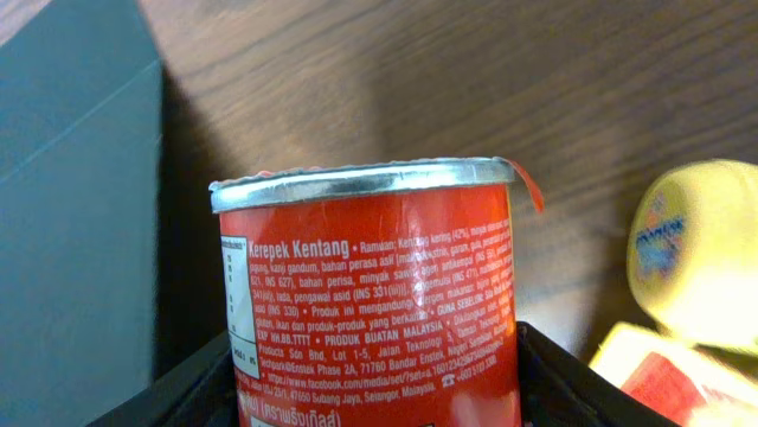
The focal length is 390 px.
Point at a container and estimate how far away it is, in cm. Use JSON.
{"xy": [693, 239], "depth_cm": 10.6}
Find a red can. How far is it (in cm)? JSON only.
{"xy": [367, 249], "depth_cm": 6.2}
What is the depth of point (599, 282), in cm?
15.9
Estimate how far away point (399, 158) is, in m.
0.181
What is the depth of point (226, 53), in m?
0.204
